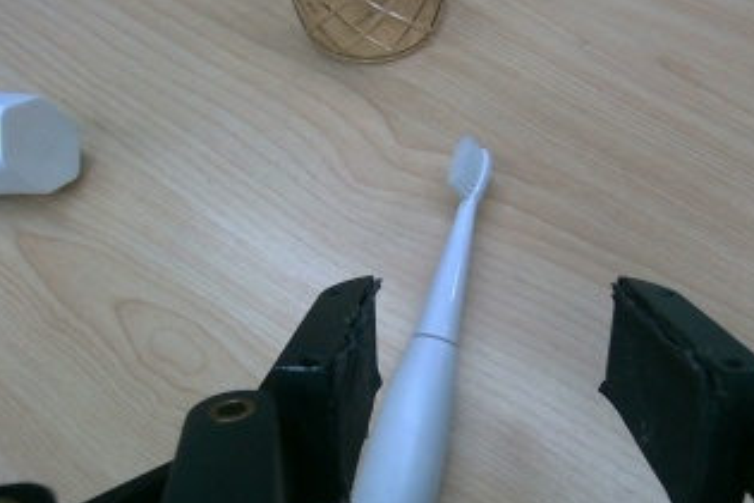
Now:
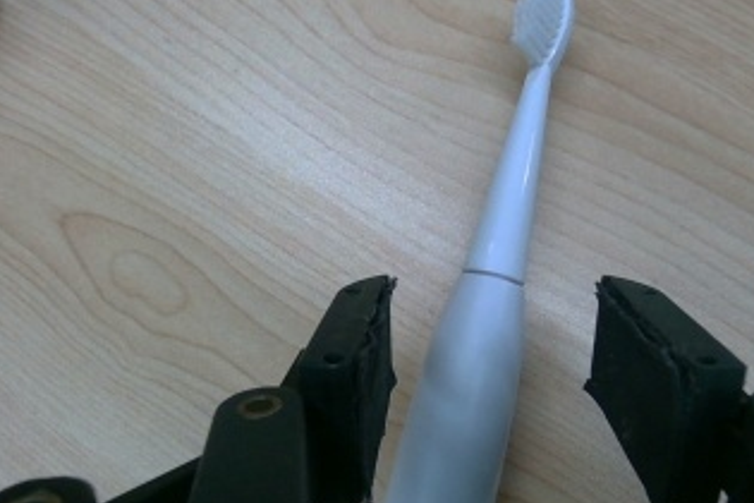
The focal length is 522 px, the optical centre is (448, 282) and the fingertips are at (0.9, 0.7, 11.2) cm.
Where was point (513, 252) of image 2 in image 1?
[450, 322]
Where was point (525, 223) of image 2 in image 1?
[459, 302]
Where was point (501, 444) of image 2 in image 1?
[437, 469]
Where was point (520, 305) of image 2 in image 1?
[456, 362]
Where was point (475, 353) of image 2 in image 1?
[419, 396]
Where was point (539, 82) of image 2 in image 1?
[467, 209]
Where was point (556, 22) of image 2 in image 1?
[478, 170]
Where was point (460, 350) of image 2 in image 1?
[408, 394]
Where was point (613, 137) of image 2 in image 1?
[524, 246]
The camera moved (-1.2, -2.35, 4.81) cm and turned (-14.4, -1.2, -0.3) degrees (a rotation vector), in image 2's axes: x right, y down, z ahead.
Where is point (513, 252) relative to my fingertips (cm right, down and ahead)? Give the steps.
Match in image 1: (450, 322)
Lens distortion: small
Without the rotation = (450, 322) rotated by (14.4, 1.2, 0.3) degrees = (461, 190)
Parallax in y = 190 - 252 = -62 px
Pixels from centre = 190 - 282 = -92 px
Depth = (focal length × move down - pixels from centre × move ahead) / parallax = (522 × (-2.35) - (-92) × 4.81) / (-62) = (-1226.7 - (-442.52)) / (-62) = -784.18 / (-62) = 12.6 cm
Right of the camera = (x - centre x) × depth / focal length = (513 - 448) × 12.6 / 522 = 1.6 cm
Down from the camera = (y - centre y) × depth / focal length = (252 - 282) × 12.6 / 522 = -0.7 cm
Offset = (right, down, depth) - fingertips = (1.6, -0.7, 12.6) - (0.9, 0.7, 11.2) = (0.7, -1.4, 1.4) cm
Between the fingers? no
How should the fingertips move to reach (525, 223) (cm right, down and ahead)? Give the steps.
Match in image 1: (459, 302)
Lens distortion: small
Without the rotation = (459, 302) rotated by (14.4, 1.2, 0.3) degrees = (471, 169)
Parallax in x = 471 - 525 = -54 px
Pixels from centre = 471 - 448 = 23 px
Depth = (focal length × move right - pixels from centre × move ahead) / parallax = (522 × (-1.2) - 23 × 4.81) / (-54) = (-626.4 - 110.63) / (-54) = -737.03 / (-54) = 13.6 cm
Right of the camera = (x - centre x) × depth / focal length = (525 - 448) × 13.6 / 522 = 2.0 cm
Down from the camera = (y - centre y) × depth / focal length = (223 - 282) × 13.6 / 522 = -1.5 cm
Offset = (right, down, depth) - fingertips = (2.0, -1.5, 13.6) - (0.9, 0.7, 11.2) = (1.1, -2.2, 2.4) cm
Between the fingers? no
